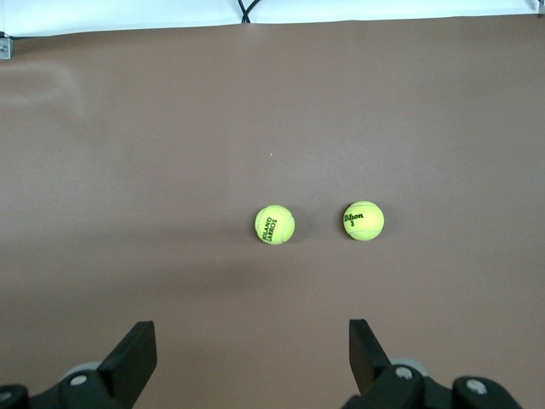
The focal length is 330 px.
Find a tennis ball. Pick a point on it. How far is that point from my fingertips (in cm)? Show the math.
Where the fingertips would meet: at (252, 325), depth ≈ 16.4 cm
Tennis ball: at (275, 223), depth ≈ 54.2 cm
Forward = object depth - fingertip depth = 54.2 - 16.4 = 37.8 cm
Right of the fingertips ≈ 1.2 cm
Down from the fingertips ≈ -3.1 cm
Total distance = √(forward² + right² + down²) = √(37.8² + 1.2² + (-3.1)²) = 37.9 cm
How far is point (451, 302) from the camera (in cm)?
59.4
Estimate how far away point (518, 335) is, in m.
0.590
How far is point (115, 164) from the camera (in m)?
0.613
